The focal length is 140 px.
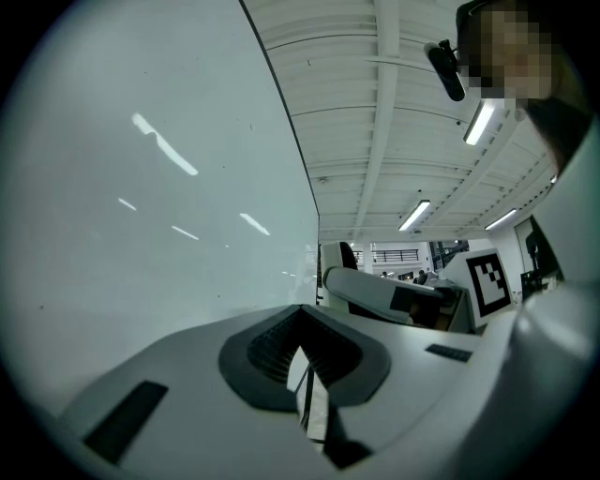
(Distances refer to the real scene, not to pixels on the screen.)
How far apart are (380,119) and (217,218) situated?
189.1cm

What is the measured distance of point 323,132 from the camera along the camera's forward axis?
1.440 m

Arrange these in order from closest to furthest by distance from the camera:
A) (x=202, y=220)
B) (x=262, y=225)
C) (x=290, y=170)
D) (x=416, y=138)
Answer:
(x=202, y=220) < (x=262, y=225) < (x=290, y=170) < (x=416, y=138)

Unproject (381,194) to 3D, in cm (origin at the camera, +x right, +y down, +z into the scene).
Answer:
(147.8, -82.9, 234.8)

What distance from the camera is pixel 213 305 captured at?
0.134 meters

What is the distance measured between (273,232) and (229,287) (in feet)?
0.478

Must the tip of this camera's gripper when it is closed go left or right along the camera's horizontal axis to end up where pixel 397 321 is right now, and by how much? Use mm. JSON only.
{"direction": "right", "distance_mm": 64}

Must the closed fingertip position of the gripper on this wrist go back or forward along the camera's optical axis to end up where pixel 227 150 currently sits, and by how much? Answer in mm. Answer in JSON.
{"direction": "forward", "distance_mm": 39}

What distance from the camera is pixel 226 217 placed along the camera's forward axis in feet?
0.517

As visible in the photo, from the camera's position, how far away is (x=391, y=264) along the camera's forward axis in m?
3.624

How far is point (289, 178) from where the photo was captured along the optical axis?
1.221ft

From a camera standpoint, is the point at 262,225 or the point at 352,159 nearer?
the point at 262,225

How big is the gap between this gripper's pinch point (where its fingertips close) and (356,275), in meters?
0.045

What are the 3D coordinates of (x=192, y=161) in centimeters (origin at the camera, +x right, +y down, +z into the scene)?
(-10.4, -7.5, 10.6)

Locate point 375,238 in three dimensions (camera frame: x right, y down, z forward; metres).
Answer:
(1.967, -0.018, 3.488)

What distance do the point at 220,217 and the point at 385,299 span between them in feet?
0.593

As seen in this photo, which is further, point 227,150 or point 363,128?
point 363,128

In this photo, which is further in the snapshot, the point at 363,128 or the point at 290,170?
the point at 363,128

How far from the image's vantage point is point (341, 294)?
0.365ft

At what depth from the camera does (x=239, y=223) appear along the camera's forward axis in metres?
0.181

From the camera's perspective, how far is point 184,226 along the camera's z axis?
0.105 m

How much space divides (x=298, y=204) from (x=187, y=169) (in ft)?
1.219

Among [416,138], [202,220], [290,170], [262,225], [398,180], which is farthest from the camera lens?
[398,180]

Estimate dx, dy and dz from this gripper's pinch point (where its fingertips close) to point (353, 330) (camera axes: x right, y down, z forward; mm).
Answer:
(20, -5, -45)

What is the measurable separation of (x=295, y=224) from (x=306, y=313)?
35.0 cm

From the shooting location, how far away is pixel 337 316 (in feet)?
0.270

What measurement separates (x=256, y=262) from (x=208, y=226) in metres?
0.106
